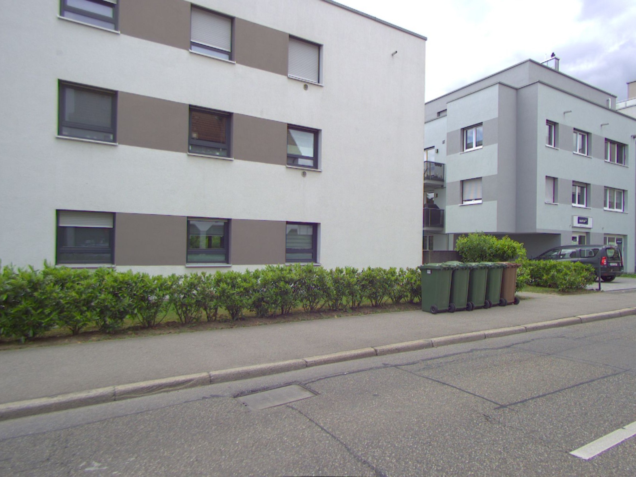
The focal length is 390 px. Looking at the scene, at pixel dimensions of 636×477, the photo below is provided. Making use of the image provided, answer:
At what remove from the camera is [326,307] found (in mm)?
8394

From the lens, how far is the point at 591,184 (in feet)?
72.7

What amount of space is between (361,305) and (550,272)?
780cm

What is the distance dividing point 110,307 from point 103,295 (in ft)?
0.69

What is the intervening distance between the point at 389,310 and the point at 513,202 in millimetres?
14957

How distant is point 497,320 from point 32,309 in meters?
7.84

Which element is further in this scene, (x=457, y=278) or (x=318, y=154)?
(x=318, y=154)

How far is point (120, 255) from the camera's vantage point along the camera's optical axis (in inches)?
403

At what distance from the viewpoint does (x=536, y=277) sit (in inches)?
567

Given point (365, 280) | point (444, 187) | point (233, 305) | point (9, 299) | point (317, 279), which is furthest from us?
point (444, 187)

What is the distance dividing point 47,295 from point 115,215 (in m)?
4.78

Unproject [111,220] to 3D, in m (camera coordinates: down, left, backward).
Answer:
(-0.43, 5.33, -10.22)

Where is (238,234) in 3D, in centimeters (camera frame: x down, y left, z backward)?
(-11, 239, -1177)

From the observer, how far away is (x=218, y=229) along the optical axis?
11846 mm

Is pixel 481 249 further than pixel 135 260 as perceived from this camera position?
Yes

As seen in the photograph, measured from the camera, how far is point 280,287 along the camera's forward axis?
25.1ft

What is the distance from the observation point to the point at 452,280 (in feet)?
29.0

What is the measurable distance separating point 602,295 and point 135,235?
13122 mm

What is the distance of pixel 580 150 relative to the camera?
868 inches

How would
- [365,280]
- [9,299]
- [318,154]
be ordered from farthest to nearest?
[318,154], [365,280], [9,299]

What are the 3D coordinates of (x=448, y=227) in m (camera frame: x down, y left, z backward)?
(-0.57, -7.36, -21.98)

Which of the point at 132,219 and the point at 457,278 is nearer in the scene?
the point at 457,278

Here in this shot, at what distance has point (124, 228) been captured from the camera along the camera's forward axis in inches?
405
